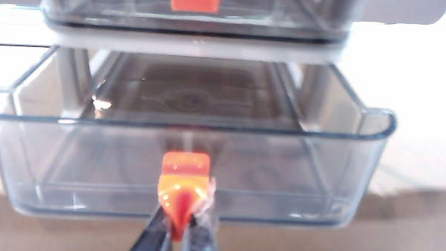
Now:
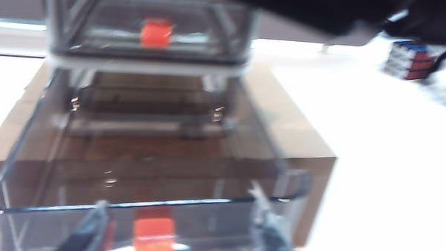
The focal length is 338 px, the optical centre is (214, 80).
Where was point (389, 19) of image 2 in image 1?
moved
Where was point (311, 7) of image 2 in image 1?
moved
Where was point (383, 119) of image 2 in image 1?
out of view
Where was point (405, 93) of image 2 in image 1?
out of view
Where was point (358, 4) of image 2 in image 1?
moved
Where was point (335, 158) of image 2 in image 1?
out of view
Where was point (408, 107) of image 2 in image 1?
out of view
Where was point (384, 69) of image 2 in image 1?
out of view
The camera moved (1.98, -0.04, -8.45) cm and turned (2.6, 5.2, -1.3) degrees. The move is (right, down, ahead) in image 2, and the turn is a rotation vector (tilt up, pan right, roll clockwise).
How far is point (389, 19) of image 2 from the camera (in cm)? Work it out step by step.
Same point in image 1: it moved, so can't triangulate
Estimated depth ≈ 15.4 cm
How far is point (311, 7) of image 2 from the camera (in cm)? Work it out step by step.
Same point in image 1: it moved, so can't triangulate
Estimated depth ≈ 16.6 cm
